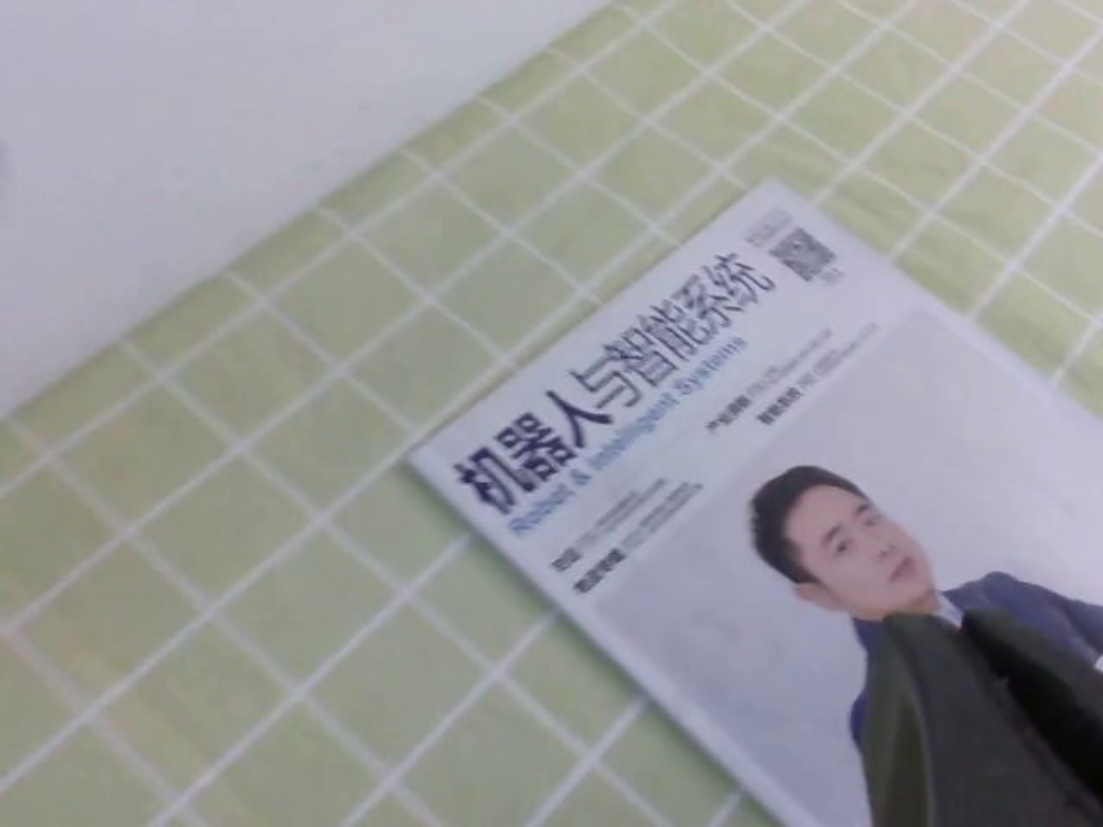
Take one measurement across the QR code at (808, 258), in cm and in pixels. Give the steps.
True size ~ 2.4 cm
Opposite edges: (784, 239), (823, 270)
Size in pixels = sqrt((823 - 784)**2 + (270 - 239)**2) = 50 px
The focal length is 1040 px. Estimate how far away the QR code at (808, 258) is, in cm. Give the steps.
Distance from the camera = focal length * true size / size in pixels = 1040 * 2.4 / 50 = 49.9 cm
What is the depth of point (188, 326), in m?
0.43
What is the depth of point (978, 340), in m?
0.47
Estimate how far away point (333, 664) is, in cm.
35.9
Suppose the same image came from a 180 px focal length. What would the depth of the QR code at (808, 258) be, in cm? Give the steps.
Distance from the camera = focal length * true size / size in pixels = 180 * 2.4 / 50 = 8.6 cm
